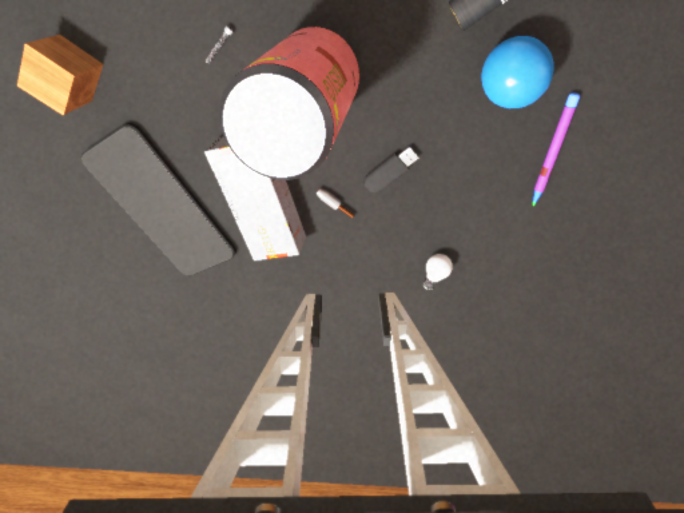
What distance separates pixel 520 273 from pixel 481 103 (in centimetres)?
17.1

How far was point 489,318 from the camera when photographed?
18.02 inches

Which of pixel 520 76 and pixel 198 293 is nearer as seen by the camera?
pixel 520 76

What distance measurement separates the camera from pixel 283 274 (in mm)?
466

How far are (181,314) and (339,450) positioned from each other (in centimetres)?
32.0

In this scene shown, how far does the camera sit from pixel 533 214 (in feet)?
1.247

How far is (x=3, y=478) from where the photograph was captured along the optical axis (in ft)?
2.803

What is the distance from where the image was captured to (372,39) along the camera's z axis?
0.318 meters

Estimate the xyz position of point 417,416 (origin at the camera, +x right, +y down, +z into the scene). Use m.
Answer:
(0.100, 0.211, 0.576)

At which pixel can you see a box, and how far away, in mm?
(258, 206), 382 mm

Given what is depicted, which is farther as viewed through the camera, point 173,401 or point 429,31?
point 173,401

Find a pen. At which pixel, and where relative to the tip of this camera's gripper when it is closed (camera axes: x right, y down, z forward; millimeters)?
[556, 144], offset (162, -101, 172)

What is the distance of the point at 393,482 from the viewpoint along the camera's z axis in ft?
2.256

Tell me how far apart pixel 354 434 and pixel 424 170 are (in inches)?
16.48

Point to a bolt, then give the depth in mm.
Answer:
(219, 43), 332 mm

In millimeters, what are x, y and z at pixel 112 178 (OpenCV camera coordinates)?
(-219, -75, 417)

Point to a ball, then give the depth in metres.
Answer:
[517, 72], 0.276 metres

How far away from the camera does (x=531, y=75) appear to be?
0.276 meters

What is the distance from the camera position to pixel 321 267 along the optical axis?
453 millimetres

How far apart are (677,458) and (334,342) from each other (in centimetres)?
45.6

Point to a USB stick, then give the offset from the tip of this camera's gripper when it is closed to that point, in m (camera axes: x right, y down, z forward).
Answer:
(390,170), offset (0.038, -0.088, 0.203)

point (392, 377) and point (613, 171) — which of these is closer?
point (613, 171)

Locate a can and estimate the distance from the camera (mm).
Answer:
[290,104], 232 mm
